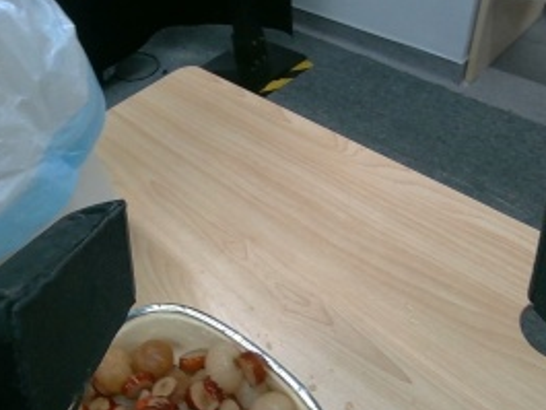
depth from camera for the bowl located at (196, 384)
21.2cm
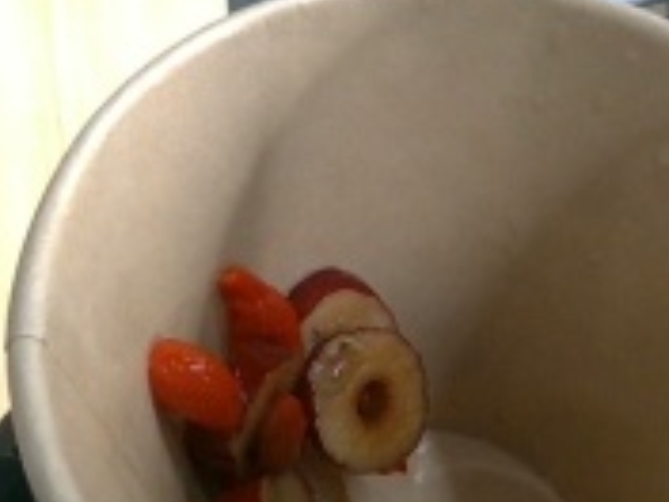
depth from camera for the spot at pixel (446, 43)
10.0cm
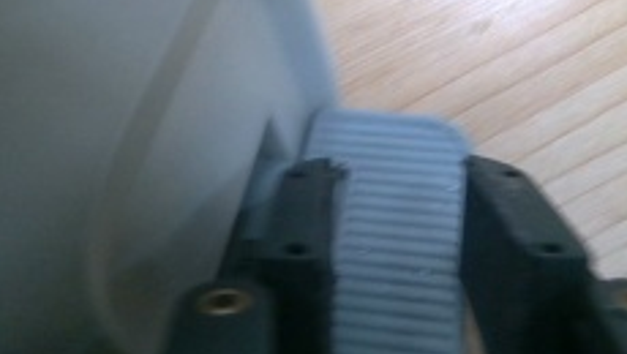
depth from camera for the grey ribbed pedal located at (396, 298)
10.0cm
